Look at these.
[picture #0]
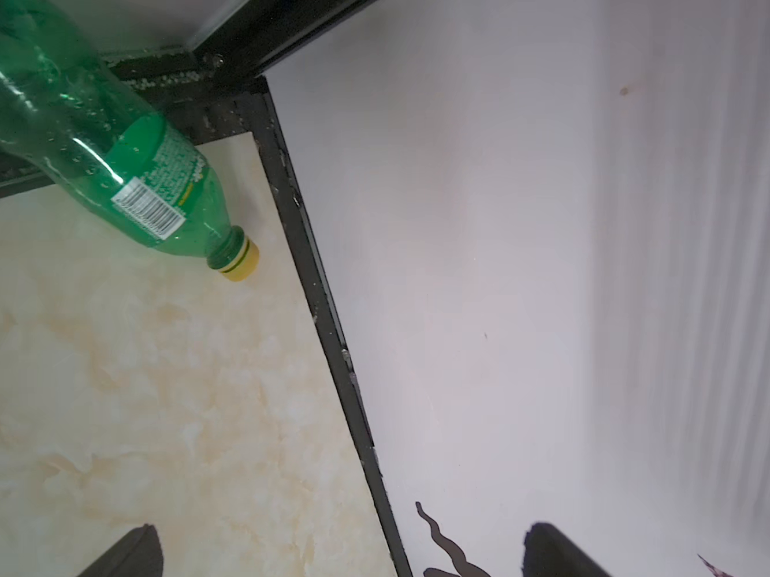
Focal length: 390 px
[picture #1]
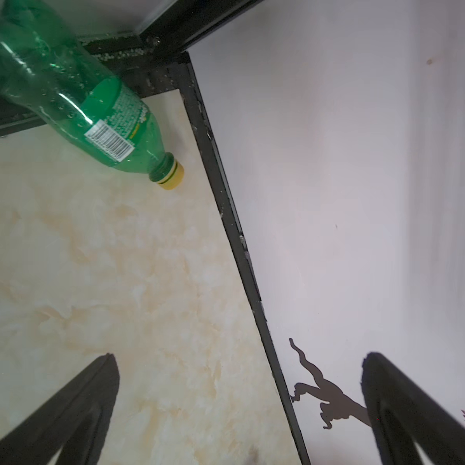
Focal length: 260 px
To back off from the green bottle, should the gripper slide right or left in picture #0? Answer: right
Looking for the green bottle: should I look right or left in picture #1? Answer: left
